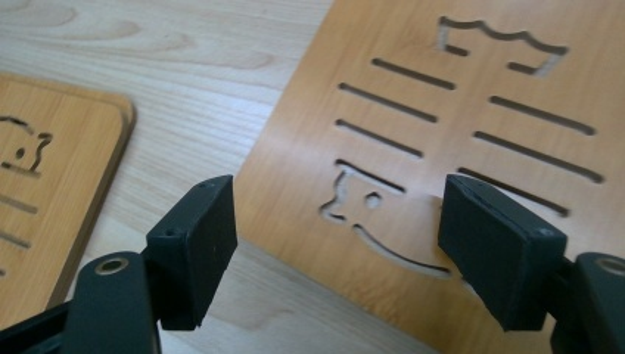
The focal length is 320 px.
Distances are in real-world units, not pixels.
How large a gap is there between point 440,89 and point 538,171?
4.6 centimetres

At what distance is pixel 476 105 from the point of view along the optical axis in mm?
121

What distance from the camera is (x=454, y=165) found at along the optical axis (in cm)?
11.8

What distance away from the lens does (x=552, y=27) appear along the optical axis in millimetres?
122

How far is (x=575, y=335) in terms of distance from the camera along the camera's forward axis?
2.28 inches

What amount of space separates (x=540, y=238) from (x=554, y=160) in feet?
0.216

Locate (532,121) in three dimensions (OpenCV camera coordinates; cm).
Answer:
(8.0, -2.0, 11.5)

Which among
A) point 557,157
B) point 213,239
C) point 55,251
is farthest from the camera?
point 55,251

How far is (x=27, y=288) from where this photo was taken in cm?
13.8

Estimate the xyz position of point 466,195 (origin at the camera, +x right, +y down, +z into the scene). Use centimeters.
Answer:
(3.9, 0.5, 8.1)

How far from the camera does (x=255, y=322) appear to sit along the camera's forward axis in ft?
0.395

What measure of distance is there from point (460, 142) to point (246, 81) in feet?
0.313

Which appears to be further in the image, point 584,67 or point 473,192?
point 584,67

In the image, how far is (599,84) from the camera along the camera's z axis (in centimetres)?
11.3

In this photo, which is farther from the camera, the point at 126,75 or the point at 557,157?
the point at 126,75

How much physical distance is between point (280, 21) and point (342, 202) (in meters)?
0.092

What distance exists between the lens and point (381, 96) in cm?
13.1
